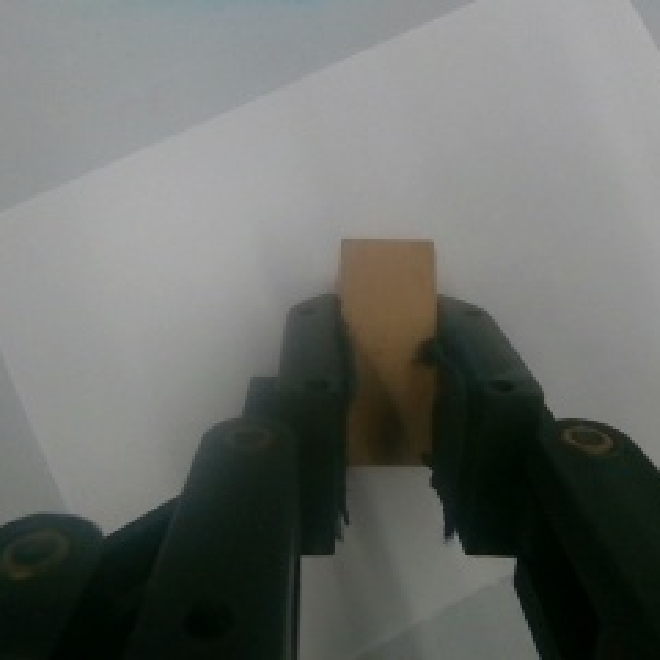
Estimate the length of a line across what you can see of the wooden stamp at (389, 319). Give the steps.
Actual size: about 3.4 cm
Edge pixels: (389, 240), (389, 463)
Size in the image = 463 - 240 = 223 px
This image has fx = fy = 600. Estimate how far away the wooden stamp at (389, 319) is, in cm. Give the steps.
Distance from the camera = focal length * actual size / size in the image = 600 * 3.4 / 223 = 9.1 cm
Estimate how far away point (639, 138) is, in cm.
12.3
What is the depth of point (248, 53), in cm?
12.3
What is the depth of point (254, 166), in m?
0.119
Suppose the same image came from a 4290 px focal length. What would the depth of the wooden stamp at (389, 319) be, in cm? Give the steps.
Distance from the camera = focal length * actual size / size in the image = 4290 * 3.4 / 223 = 65.4 cm
